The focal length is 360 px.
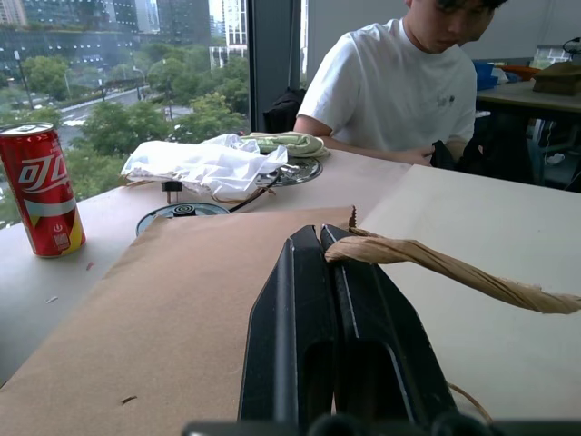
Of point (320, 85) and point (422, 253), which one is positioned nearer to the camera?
point (422, 253)

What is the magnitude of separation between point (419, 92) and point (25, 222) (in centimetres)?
86.7

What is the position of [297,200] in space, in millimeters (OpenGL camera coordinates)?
(12, 36, -545)

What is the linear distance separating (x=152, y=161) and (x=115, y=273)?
0.401 metres

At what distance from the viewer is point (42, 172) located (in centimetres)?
36.6

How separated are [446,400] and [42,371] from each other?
164mm

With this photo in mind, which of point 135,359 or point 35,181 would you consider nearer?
point 135,359

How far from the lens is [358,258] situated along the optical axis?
2.81 inches

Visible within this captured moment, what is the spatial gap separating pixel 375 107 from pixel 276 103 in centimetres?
29.1

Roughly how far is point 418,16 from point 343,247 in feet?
3.080

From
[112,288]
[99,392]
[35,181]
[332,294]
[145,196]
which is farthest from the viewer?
[145,196]

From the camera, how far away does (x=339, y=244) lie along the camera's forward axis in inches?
2.93

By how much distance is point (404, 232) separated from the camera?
461mm

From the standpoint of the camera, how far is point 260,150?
0.720 metres

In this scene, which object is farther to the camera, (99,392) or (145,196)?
(145,196)

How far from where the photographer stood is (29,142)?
0.357 metres

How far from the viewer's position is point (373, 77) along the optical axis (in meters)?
0.877

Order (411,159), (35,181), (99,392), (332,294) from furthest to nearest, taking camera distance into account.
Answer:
(411,159), (35,181), (99,392), (332,294)

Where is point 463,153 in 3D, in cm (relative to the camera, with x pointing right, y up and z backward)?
(48.1, 19.8, -98.4)

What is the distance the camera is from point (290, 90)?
1079mm

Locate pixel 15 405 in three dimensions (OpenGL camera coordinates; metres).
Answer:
(-0.105, -0.070, -0.139)

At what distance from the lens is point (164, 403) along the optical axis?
13.4 cm

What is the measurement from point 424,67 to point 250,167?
60.8 cm
